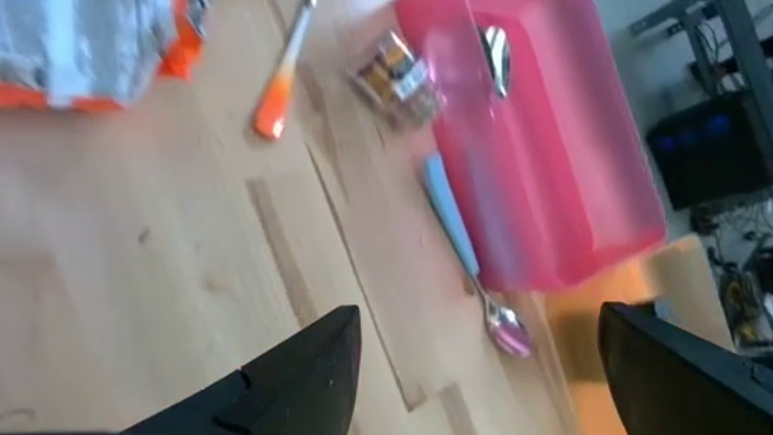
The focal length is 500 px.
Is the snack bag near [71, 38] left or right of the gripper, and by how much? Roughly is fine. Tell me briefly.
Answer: Approximately 16 centimetres to the left.
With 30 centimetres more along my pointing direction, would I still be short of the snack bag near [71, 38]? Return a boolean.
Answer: False
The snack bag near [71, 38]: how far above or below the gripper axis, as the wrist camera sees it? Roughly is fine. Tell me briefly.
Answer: Estimate: 6 centimetres up.
